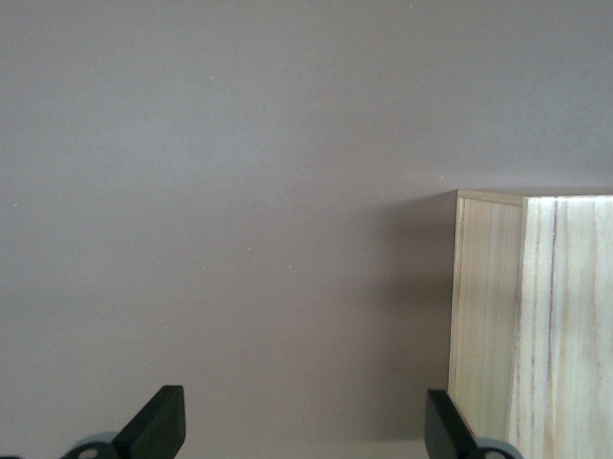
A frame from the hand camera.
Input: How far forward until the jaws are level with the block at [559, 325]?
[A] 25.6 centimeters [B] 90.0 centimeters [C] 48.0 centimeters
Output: A
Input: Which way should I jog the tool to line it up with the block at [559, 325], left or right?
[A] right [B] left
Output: A
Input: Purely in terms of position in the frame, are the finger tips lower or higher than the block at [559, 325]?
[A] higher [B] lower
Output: B
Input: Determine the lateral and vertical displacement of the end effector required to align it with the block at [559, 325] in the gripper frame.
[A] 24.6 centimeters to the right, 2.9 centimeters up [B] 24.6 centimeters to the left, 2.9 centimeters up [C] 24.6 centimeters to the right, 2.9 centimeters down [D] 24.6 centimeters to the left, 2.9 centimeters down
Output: C
